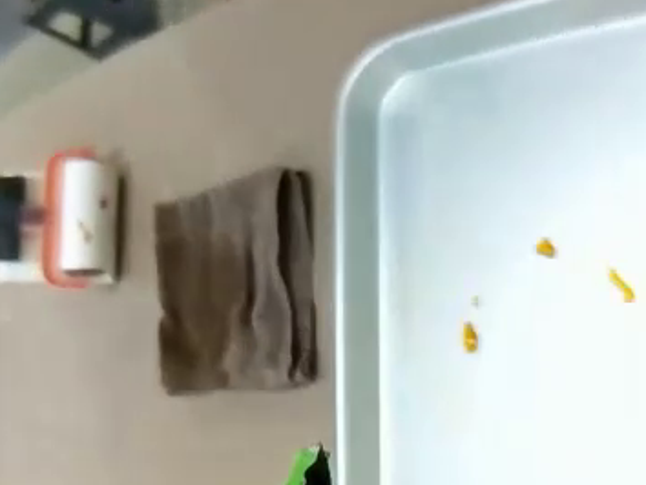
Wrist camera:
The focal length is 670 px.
Q1. Depth estimate for pixel column 185, row 148, please. Roughly is fine.
A1. Approx. 22in.

Q2. How far does pixel column 533, row 482 lie from the point of view of this shot? Roughly is fine.
A2. Approx. 13in.

Q3. For pixel column 635, row 254 and pixel column 387, row 394, whose distance to the camera is larger?
A3. Pixel column 387, row 394.

